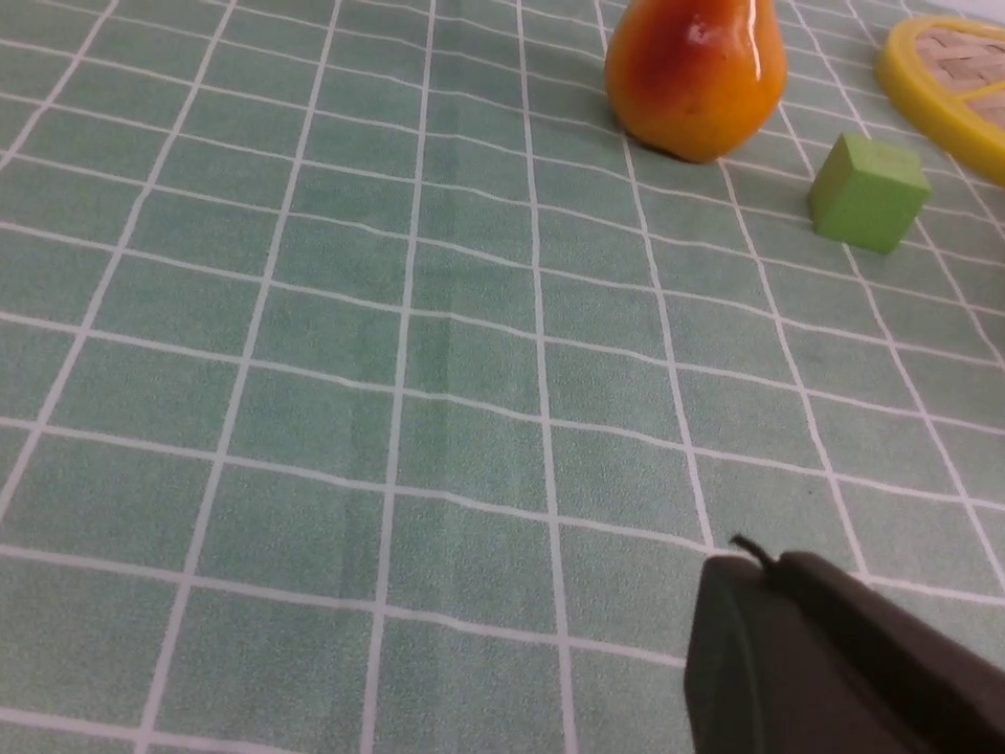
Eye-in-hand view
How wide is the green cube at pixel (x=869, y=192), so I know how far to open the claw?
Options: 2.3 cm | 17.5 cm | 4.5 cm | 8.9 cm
4.5 cm
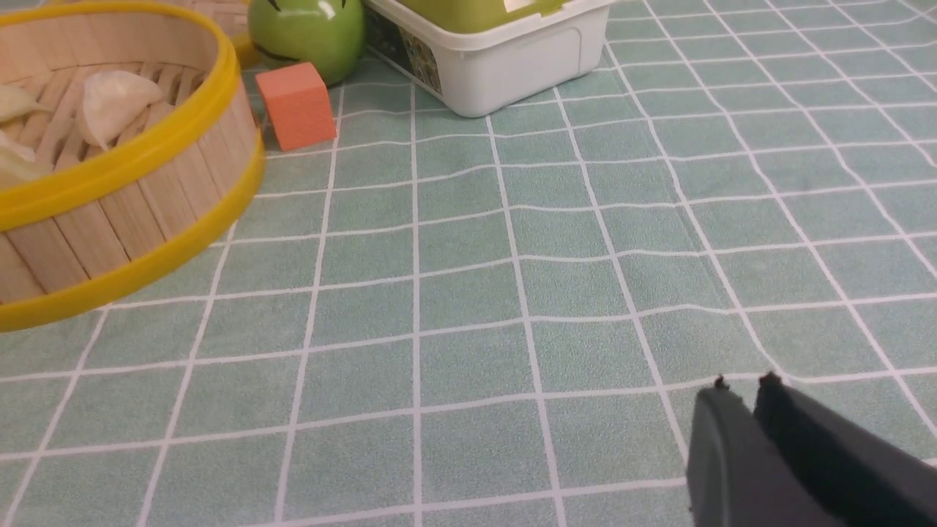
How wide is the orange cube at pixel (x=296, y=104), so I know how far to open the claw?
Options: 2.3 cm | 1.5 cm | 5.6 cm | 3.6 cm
3.6 cm
